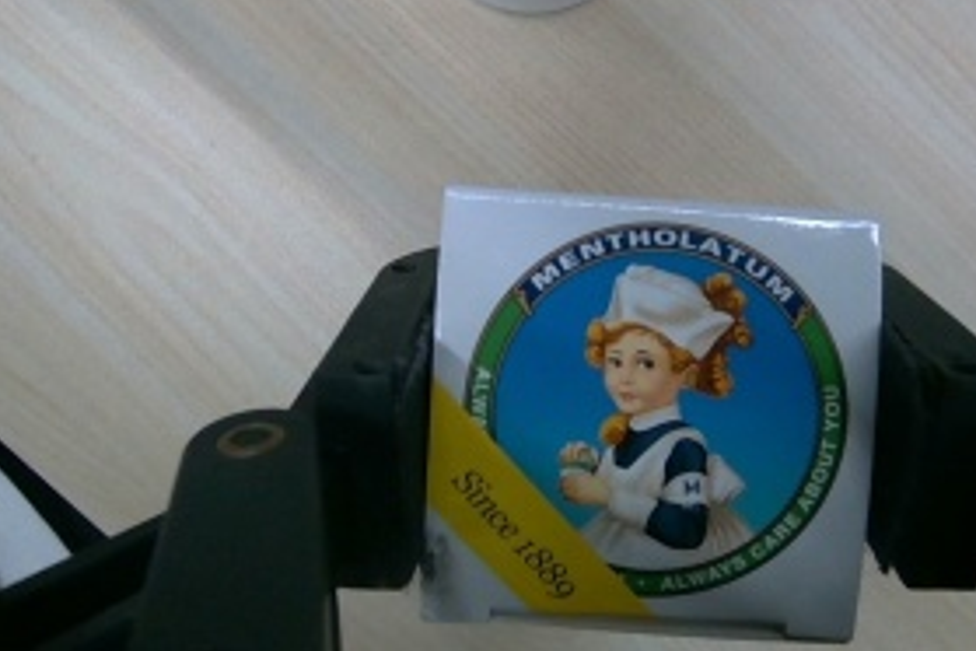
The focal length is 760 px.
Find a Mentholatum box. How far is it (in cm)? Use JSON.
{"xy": [655, 348], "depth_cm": 8.0}
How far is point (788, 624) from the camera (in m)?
0.080
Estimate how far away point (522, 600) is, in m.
0.079
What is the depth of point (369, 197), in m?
0.194
